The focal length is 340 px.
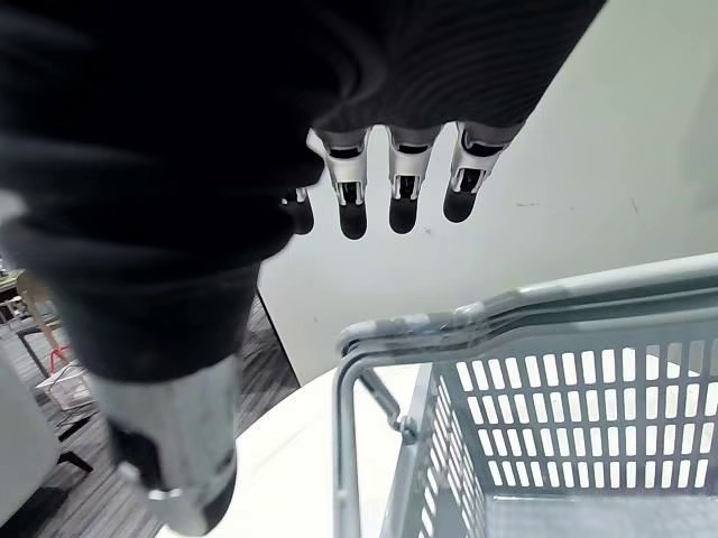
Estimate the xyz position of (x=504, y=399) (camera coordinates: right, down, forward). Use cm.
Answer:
(14.1, 10.7, 30.9)

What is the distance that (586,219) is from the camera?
553 mm

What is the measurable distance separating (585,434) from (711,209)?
1.527 feet

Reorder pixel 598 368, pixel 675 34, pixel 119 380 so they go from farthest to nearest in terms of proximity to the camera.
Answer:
pixel 675 34 → pixel 598 368 → pixel 119 380

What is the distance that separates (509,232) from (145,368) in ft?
2.074

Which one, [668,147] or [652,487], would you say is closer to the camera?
[652,487]

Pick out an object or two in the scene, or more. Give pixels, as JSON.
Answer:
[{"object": "handle", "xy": [528, 305]}]

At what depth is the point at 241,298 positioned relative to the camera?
6.5 cm

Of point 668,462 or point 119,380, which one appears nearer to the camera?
point 119,380

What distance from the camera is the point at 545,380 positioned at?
0.924 feet

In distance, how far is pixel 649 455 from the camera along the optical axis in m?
0.288

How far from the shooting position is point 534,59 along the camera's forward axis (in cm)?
6.8

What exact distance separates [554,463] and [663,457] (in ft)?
0.281

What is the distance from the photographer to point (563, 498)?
0.327 m

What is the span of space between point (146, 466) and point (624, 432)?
1.178 ft

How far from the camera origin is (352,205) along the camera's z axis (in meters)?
0.180

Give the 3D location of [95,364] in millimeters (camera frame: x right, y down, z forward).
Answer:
(-45, 15, 60)

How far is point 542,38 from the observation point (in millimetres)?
63
